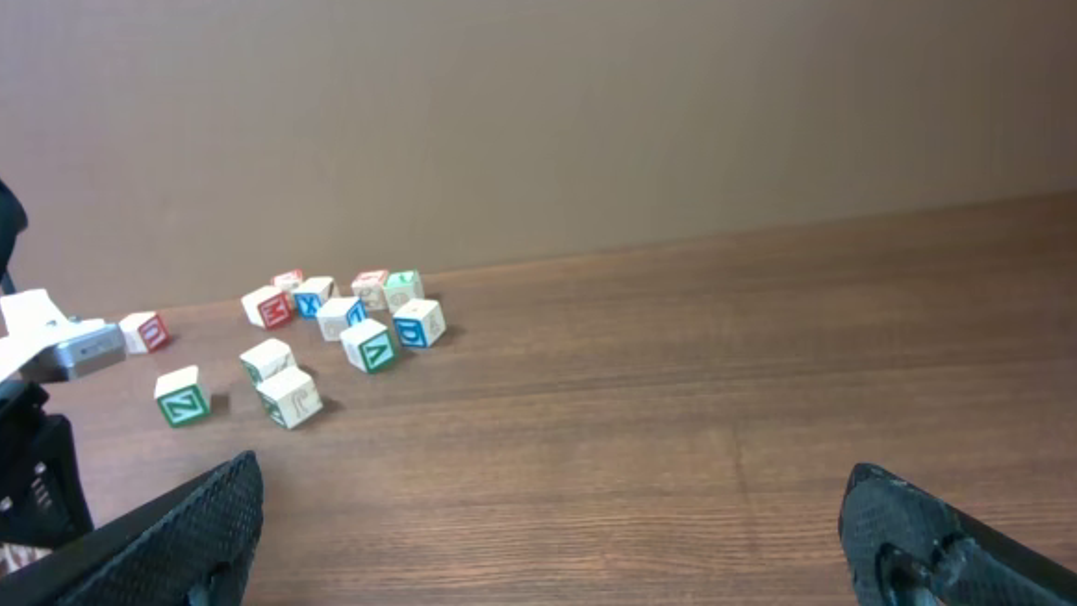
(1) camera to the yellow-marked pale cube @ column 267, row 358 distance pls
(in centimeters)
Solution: 48.1 centimeters from the camera.
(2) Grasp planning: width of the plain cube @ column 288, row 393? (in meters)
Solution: Maybe 0.038 meters.
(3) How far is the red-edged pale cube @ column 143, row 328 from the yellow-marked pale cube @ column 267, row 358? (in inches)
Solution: Best guess: 8.0 inches.
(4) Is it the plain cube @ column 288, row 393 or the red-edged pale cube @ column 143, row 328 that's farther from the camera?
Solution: Farther: the red-edged pale cube
